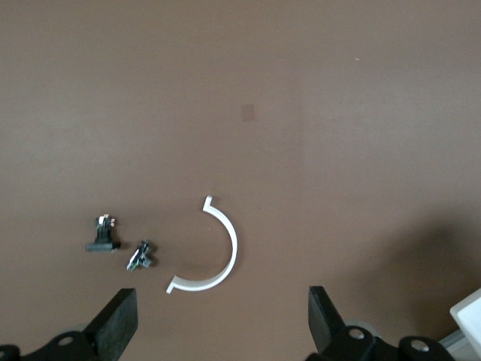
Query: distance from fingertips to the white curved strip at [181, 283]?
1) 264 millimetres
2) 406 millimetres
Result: 2
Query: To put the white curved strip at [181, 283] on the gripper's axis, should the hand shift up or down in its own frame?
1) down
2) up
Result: 1
